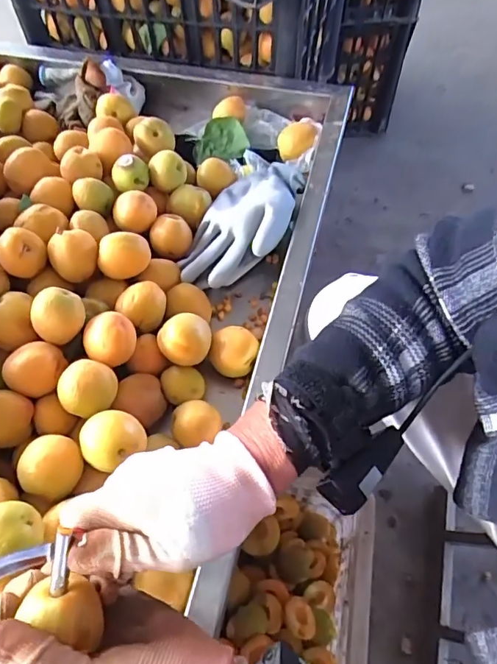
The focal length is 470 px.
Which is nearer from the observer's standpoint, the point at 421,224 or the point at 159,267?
the point at 159,267

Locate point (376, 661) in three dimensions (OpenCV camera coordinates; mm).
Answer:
(193, 498, 701)

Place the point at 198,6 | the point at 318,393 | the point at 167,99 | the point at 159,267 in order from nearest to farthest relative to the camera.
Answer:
the point at 318,393 → the point at 159,267 → the point at 198,6 → the point at 167,99

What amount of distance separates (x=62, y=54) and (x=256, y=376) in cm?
61.1

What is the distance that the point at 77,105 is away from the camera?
656 mm

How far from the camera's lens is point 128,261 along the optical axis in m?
0.48

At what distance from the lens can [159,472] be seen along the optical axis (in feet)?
0.96

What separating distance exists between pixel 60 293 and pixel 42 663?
0.975 ft

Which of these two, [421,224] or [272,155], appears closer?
[272,155]

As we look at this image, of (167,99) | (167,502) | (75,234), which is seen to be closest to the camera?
(167,502)

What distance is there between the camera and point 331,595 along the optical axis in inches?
23.45

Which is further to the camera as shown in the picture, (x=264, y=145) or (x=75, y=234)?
(x=264, y=145)

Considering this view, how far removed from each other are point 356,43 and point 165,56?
690 millimetres

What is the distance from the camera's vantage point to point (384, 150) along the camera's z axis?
53.40 inches

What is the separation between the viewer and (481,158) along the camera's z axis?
133.7 centimetres

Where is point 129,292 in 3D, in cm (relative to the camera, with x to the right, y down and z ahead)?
(-12.1, -4.0, 47.2)

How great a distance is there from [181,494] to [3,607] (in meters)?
0.11

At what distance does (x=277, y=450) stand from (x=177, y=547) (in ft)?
0.28

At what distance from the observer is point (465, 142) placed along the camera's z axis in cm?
135.2

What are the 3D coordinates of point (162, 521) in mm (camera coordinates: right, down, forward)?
(-49, 108, 260)

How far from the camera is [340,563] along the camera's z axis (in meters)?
0.61

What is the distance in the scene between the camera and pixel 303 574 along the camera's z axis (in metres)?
0.60

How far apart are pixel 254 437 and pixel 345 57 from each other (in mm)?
1215
